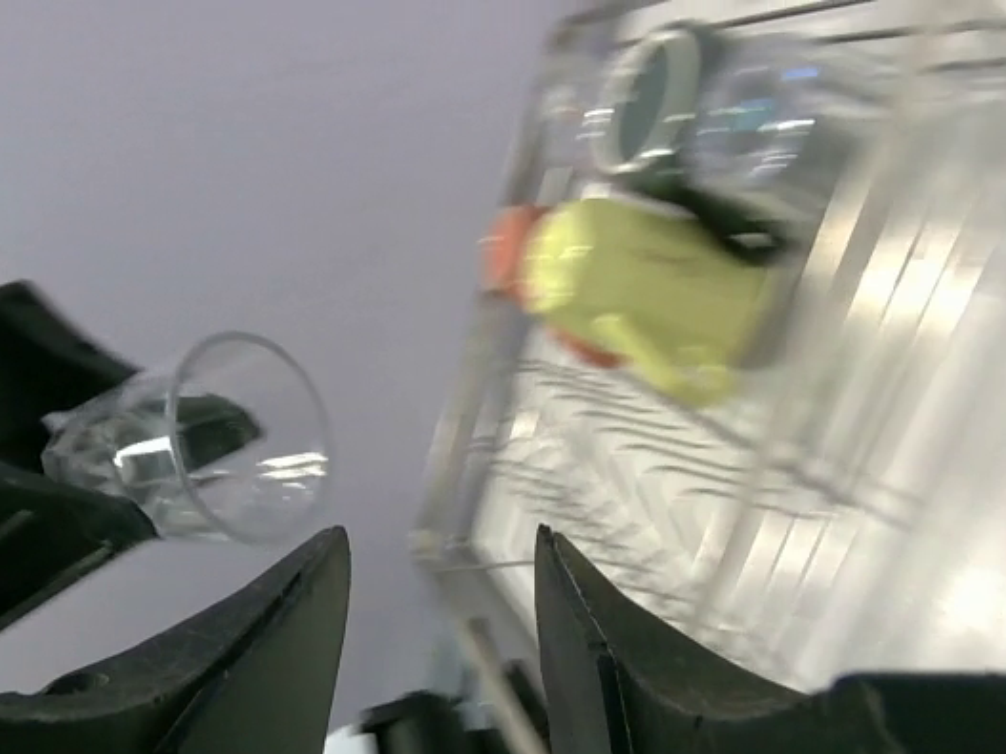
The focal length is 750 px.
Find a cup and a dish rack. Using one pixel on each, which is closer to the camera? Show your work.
Cup: at (210, 438), depth ≈ 23.9 cm
Dish rack: at (829, 523), depth ≈ 38.0 cm
Compare the depths: 23.9 < 38.0
Closer: cup
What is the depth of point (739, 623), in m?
0.427
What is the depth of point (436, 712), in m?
0.520
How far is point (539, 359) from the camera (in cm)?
69.4
